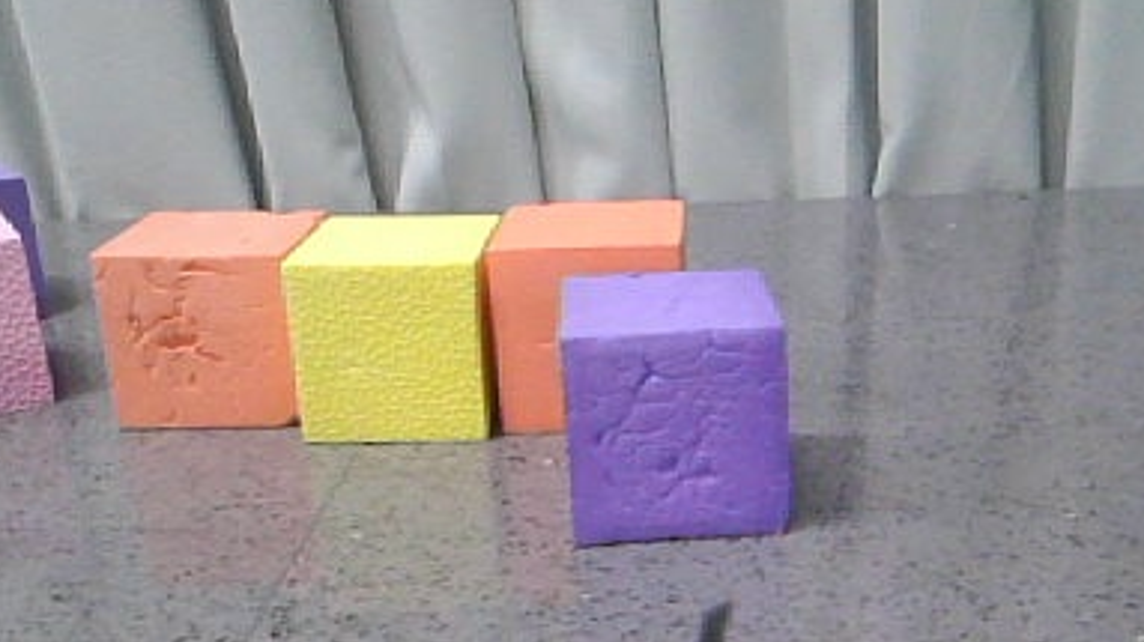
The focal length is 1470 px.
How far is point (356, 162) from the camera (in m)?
0.781
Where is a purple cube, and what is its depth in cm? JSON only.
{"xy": [676, 356], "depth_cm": 37.4}
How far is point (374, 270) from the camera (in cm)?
44.9
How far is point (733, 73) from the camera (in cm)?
74.6
